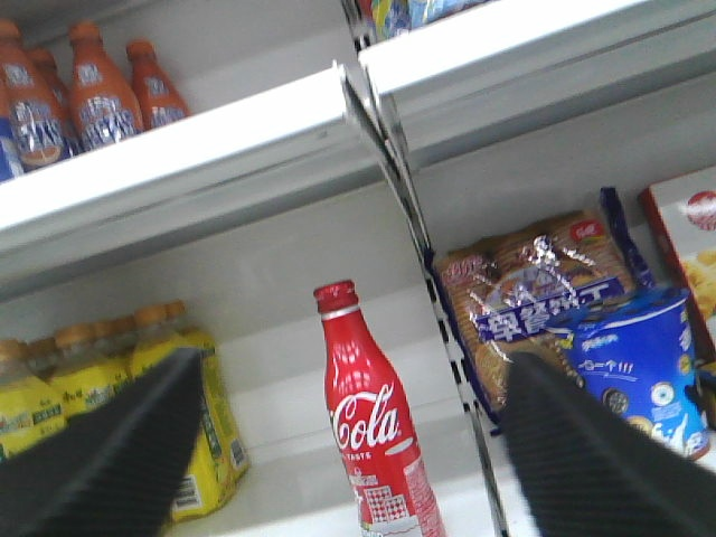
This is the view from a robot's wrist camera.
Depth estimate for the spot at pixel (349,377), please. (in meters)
0.352
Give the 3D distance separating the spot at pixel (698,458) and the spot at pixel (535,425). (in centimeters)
35.7
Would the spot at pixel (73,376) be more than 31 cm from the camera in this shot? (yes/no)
Yes.
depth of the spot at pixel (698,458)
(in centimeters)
37.9
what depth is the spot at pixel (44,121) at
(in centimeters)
51.0
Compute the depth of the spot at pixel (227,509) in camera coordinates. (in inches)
21.4
